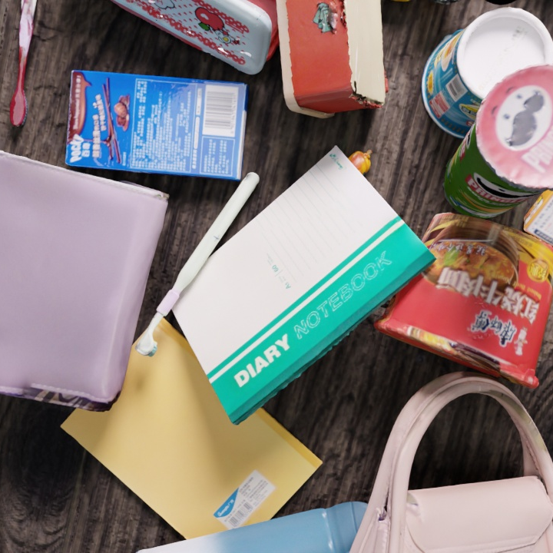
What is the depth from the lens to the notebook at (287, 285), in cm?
59.3
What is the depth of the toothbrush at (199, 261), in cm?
62.6
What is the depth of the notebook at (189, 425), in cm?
66.0
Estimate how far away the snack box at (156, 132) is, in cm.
63.0
